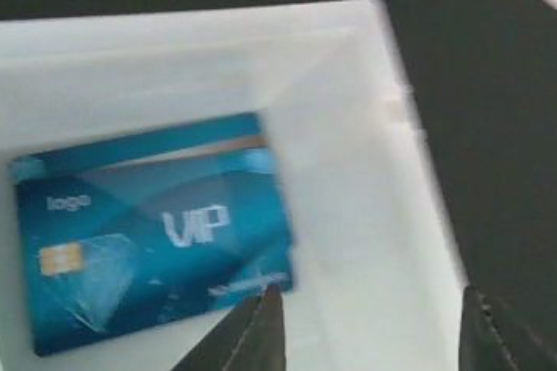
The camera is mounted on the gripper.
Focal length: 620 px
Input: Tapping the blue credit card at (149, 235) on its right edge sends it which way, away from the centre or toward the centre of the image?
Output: away from the centre
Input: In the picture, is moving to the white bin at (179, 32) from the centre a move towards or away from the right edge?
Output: away from
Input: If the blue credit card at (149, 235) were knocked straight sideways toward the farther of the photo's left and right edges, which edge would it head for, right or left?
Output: right
